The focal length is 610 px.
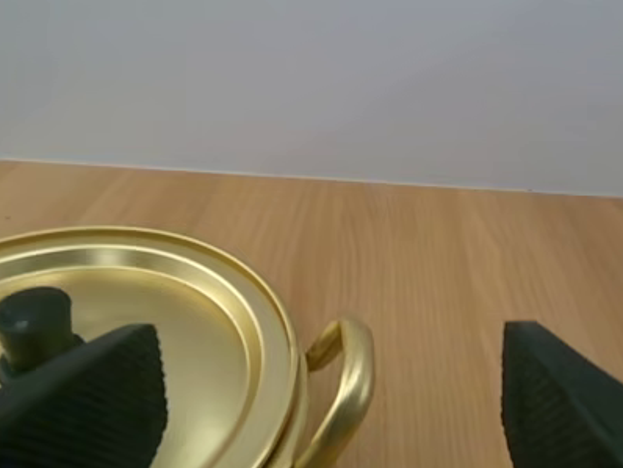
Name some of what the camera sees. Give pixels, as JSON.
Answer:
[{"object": "lid", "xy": [122, 307]}]

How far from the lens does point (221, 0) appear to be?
0.433 m

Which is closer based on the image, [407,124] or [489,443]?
[489,443]

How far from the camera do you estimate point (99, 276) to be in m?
0.286

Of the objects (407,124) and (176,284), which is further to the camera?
(407,124)

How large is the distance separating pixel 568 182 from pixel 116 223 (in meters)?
0.348

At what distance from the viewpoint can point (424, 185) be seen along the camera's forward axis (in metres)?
0.492

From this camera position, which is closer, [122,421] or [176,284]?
[122,421]

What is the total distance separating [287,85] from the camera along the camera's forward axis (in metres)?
0.462

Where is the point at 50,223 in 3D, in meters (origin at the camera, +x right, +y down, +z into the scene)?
(-0.177, -0.008, 0.446)

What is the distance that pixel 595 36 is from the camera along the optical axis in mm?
409

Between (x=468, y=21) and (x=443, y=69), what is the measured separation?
0.131 feet

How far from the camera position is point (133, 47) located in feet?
1.520

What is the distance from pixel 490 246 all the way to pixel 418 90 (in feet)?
0.429

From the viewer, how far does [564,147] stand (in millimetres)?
460

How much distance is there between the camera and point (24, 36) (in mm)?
470

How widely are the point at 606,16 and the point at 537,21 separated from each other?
50mm

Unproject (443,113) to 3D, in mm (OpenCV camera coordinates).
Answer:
(102, -93, 458)
